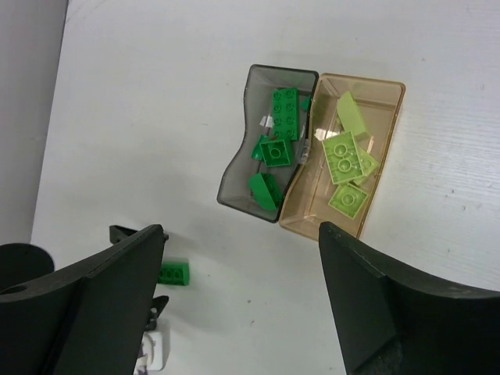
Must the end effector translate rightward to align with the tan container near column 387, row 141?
yes

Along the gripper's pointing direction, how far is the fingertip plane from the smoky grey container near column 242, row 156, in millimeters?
189 mm

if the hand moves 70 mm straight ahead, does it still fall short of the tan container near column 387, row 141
yes

